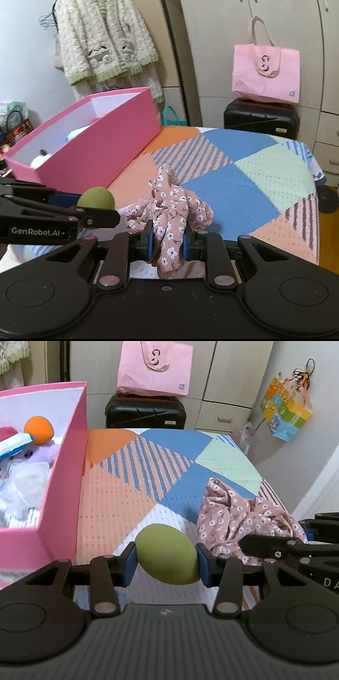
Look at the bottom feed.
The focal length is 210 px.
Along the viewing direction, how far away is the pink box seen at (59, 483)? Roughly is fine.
145 mm
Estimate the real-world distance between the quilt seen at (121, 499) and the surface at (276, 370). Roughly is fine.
1142 mm
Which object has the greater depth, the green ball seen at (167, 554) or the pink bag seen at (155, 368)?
the pink bag
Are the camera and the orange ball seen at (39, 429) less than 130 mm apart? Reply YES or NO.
NO
